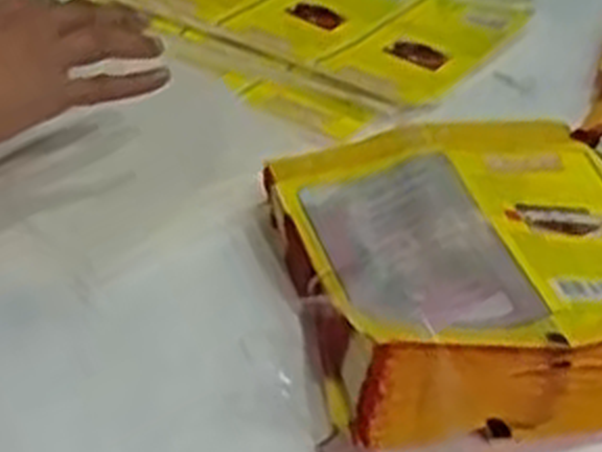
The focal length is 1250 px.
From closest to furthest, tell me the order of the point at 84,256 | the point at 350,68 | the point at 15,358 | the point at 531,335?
the point at 531,335
the point at 15,358
the point at 84,256
the point at 350,68

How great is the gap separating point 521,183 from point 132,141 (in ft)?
0.721

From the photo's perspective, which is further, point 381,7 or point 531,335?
point 381,7

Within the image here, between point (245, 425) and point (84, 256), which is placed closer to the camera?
point (245, 425)

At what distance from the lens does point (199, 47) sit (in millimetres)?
814

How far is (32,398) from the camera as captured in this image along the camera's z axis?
1.845 feet

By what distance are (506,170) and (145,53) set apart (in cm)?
20.8

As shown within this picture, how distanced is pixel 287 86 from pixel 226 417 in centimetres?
27.7

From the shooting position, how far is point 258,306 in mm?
606

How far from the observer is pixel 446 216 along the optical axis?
1.988ft

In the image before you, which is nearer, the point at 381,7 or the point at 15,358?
the point at 15,358

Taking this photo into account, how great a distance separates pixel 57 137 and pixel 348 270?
221 mm

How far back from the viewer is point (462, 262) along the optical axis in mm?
583

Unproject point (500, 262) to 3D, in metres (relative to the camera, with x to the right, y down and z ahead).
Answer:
(0.091, 0.017, 0.573)

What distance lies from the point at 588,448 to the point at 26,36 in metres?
0.343

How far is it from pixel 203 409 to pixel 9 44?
0.206 meters

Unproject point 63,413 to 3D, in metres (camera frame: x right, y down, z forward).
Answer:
(-0.105, 0.083, 0.558)

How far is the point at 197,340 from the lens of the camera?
587 mm

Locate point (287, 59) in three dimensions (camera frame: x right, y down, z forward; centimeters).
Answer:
(-0.9, -10.7, 80.3)

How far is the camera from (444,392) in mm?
534

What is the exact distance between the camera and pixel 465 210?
0.604 m

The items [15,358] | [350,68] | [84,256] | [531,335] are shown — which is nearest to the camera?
[531,335]

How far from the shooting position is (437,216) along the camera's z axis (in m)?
0.607
